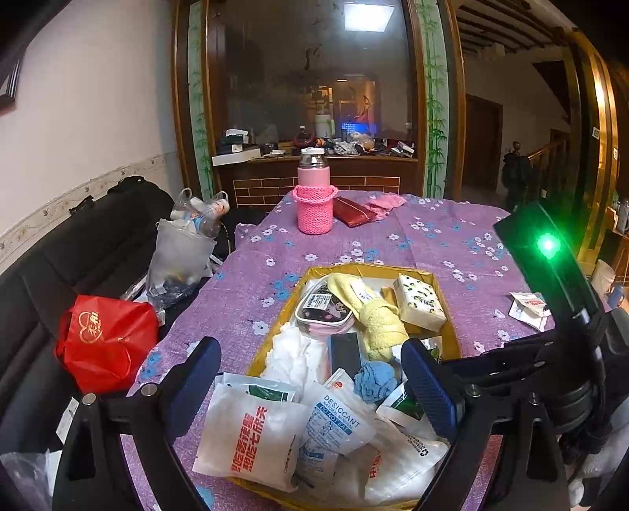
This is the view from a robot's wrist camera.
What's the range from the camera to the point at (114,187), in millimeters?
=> Approximately 915 mm
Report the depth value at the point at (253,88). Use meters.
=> Approximately 1.151 m
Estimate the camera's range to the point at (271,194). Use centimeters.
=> Approximately 132.6 cm
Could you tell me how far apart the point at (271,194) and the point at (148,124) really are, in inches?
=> Approximately 40.5 in
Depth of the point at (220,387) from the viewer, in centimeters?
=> Approximately 15.5 cm
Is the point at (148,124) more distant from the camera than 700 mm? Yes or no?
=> Yes
